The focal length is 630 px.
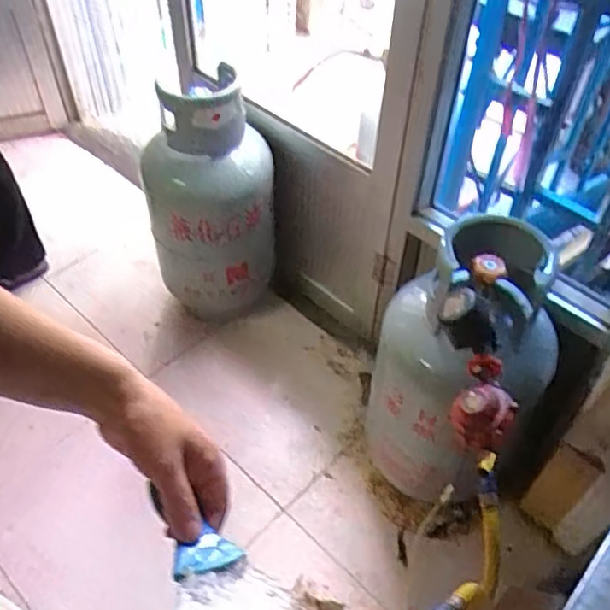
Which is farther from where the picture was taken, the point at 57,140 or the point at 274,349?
the point at 57,140

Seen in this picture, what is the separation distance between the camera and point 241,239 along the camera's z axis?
155.3 cm

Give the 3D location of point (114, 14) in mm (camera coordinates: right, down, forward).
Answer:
(-719, -1096, 2359)

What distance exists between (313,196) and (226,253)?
0.937ft

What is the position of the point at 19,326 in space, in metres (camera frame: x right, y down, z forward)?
(-0.203, 0.015, 0.446)

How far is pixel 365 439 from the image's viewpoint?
4.927 ft

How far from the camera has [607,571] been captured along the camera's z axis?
2.054ft

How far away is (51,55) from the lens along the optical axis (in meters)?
2.602

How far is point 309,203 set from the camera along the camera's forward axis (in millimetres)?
1735

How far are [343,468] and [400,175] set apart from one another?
704mm

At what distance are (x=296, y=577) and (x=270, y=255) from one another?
75.2 centimetres

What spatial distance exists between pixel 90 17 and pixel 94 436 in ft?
5.952

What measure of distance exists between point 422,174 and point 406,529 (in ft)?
2.570

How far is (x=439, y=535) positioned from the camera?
4.501ft

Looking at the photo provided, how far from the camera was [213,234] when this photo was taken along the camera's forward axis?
61.07 inches

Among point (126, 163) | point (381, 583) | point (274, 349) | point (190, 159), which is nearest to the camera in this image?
point (381, 583)

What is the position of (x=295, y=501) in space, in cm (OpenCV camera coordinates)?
(-2.3, 46.7, 148.4)

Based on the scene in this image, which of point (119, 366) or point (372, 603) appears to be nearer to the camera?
point (119, 366)

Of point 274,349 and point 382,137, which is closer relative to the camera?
point 382,137

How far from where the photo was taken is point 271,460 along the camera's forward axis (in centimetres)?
156.8

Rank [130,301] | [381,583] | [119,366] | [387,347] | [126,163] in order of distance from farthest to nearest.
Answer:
[126,163] → [130,301] → [381,583] → [387,347] → [119,366]

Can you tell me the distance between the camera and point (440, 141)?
1.269 m

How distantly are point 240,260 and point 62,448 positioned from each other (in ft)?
2.015
